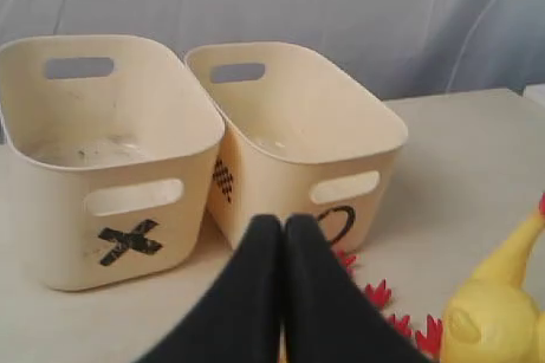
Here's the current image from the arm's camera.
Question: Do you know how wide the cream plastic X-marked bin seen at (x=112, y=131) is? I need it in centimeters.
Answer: About 16.7 cm.

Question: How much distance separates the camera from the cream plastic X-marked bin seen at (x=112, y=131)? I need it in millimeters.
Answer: About 699 mm.

